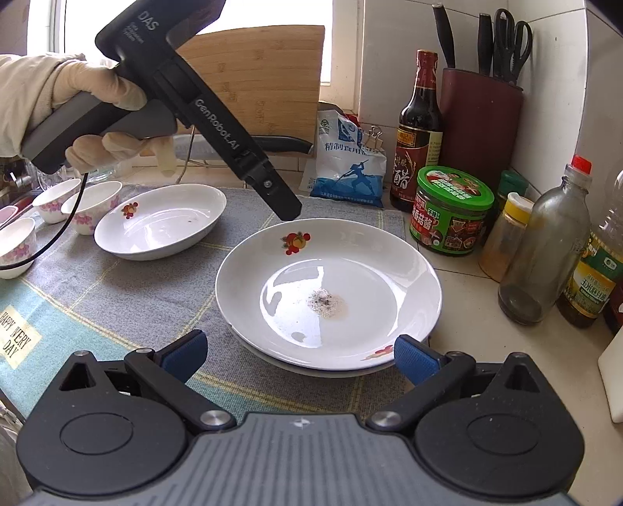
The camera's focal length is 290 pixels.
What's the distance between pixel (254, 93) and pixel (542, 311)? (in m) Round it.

Best guess: 0.52 m.

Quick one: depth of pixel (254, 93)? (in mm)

About 429 mm.

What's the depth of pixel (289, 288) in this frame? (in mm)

Estimated at 265 mm.

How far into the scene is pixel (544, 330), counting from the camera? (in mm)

It's about 224 mm away.

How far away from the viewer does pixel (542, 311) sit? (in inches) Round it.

It's 8 in away.

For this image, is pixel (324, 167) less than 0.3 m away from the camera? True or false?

False

